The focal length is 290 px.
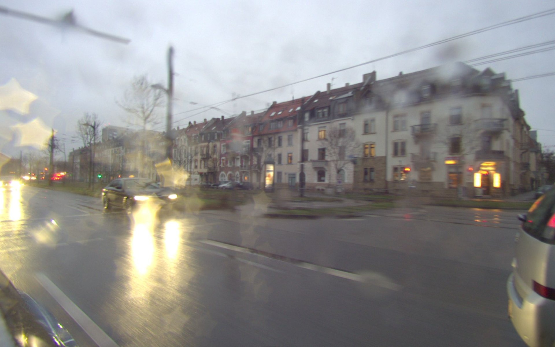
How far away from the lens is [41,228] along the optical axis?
7.87m

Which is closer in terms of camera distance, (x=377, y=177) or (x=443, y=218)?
(x=443, y=218)

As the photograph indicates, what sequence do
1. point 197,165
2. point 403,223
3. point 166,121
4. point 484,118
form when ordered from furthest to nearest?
1. point 197,165
2. point 484,118
3. point 166,121
4. point 403,223

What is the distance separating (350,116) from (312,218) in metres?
36.6

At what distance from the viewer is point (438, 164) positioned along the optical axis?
116 ft

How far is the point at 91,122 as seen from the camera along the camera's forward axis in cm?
2856

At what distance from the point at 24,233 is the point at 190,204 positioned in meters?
6.69

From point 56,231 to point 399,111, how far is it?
39.9m

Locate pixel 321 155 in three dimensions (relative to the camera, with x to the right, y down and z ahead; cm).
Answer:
(809, -280, 4827)

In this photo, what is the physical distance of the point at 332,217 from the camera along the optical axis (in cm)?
1018

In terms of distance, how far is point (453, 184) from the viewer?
34.4 meters

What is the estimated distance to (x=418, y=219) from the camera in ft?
31.1

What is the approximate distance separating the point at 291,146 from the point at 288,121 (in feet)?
15.7

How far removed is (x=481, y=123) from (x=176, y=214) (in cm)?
3557

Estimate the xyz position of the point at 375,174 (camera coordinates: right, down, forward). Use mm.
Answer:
(14453, 216, 40874)

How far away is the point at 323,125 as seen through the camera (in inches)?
1880

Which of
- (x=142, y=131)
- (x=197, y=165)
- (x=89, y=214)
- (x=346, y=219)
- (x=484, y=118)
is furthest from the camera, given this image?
(x=197, y=165)

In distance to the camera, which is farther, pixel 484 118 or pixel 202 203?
pixel 484 118

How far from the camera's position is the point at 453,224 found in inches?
344

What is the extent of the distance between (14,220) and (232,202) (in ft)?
27.6

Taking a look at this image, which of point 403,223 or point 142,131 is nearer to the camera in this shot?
point 403,223

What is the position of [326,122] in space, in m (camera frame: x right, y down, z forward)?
(8.74, -7.95, 47.10)

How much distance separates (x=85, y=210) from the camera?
1233 centimetres
